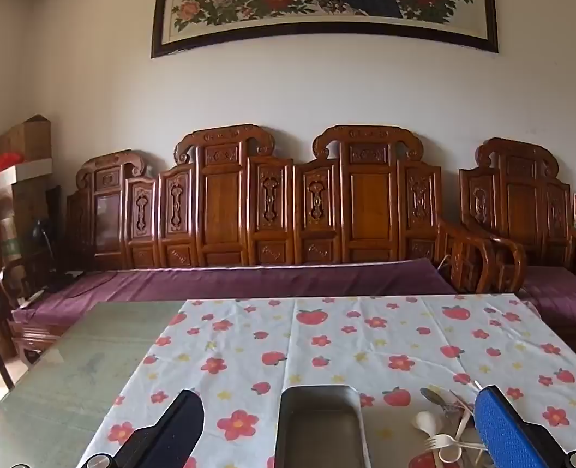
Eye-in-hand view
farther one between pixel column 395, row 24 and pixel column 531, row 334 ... pixel column 395, row 24
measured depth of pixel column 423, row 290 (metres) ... 1.2
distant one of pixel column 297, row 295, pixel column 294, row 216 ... pixel column 294, row 216
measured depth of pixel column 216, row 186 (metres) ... 1.6
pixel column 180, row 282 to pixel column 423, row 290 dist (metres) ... 1.0
